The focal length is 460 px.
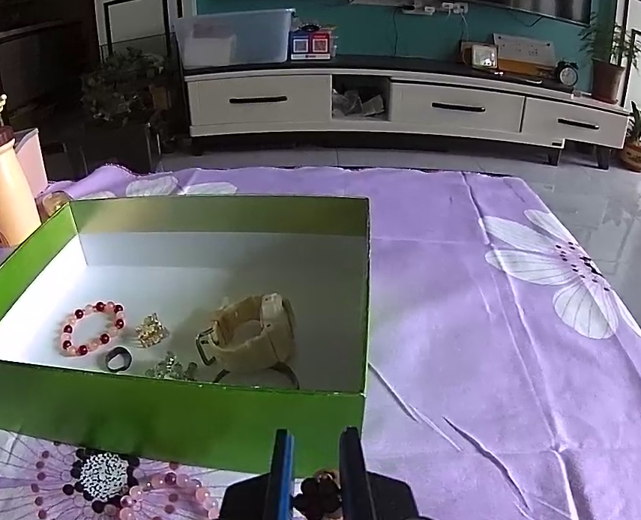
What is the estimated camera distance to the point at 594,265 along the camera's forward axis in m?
0.426

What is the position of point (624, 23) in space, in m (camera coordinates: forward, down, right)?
(1.823, -1.329, 1.586)

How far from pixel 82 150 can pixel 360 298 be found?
1807 millimetres

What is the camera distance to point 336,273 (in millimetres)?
402

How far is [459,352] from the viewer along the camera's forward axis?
1.055ft

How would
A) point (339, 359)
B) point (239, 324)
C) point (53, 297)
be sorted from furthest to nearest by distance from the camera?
point (53, 297), point (239, 324), point (339, 359)

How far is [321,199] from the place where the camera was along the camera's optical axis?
1.215ft

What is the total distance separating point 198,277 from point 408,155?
5.638 ft

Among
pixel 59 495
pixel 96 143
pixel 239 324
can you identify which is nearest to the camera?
pixel 59 495

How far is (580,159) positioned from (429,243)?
2176mm

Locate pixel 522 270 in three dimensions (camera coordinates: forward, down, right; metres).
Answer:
(0.416, 0.005, 0.195)

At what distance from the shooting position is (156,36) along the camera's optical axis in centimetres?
195.3

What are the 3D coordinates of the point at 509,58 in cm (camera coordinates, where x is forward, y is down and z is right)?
(199.6, -102.2, 91.6)

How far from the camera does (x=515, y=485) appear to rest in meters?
0.226

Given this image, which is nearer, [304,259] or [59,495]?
[59,495]

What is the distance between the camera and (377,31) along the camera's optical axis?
6.566ft

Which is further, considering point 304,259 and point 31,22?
point 31,22

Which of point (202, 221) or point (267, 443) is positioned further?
point (202, 221)

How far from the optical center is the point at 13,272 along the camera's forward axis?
31.3cm

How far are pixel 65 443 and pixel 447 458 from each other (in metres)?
0.241

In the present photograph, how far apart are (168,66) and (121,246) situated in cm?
179.1

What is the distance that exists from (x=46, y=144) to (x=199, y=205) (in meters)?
2.741

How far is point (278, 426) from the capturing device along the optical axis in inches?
8.28
